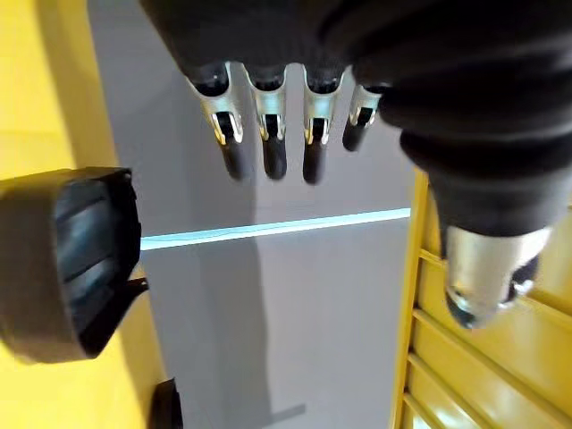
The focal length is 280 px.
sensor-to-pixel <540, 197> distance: 0.061 meters
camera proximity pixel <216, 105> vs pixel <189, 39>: pixel <189, 39>
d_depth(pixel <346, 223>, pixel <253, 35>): 0.838 meters
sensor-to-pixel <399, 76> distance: 0.061 meters
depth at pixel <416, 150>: 0.078 meters
